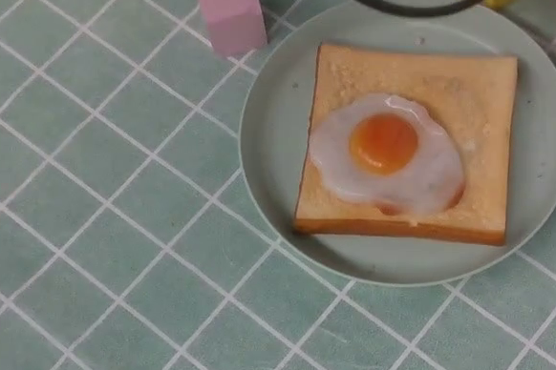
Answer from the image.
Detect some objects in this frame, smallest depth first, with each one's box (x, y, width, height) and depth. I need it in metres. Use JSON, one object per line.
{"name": "fried egg", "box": [309, 93, 156, 123], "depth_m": 0.476}
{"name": "toast slice", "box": [293, 44, 225, 202], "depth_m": 0.493}

